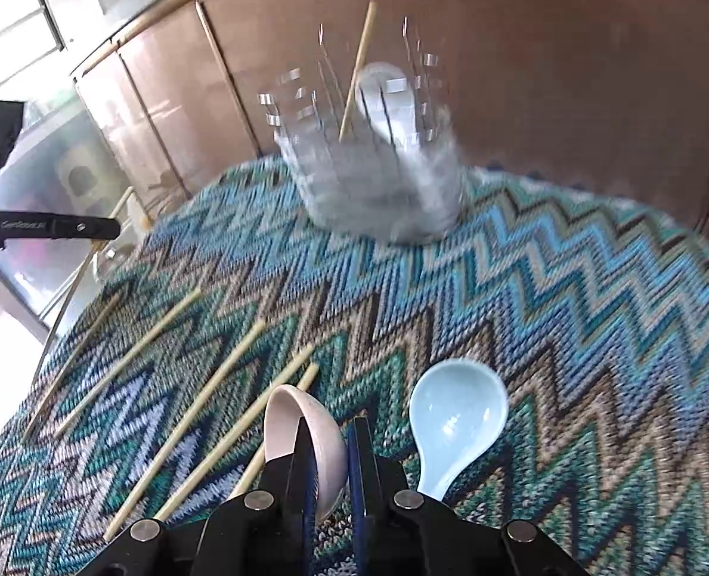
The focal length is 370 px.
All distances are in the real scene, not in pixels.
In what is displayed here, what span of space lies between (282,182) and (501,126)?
0.25 m

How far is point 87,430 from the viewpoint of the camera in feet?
0.73

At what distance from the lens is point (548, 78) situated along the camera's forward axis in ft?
0.83

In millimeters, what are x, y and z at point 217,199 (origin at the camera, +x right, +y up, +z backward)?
(-167, 113, -425)

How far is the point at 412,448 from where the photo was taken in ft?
0.59

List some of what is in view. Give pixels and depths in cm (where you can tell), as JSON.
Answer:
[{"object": "pinkish-white ceramic spoon", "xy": [318, 440], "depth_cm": 10.0}, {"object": "light blue spoon", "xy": [448, 423], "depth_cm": 17.5}, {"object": "clear holder", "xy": [371, 178]}, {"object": "zigzag cloth", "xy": [591, 297], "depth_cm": 21.5}]

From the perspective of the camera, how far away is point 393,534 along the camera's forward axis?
0.07 m

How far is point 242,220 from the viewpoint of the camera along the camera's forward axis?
0.38 m

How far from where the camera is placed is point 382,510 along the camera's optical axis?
7.2 centimetres

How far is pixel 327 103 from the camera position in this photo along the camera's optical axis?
280 millimetres

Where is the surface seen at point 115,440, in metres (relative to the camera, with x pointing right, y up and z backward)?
(-0.177, -0.108, -0.213)

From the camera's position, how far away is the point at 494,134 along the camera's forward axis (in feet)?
1.07

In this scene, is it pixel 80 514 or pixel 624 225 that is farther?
pixel 624 225

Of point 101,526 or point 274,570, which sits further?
point 101,526

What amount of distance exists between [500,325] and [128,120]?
2.546 ft

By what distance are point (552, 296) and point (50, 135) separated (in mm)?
2218

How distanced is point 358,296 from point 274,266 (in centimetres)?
8.7
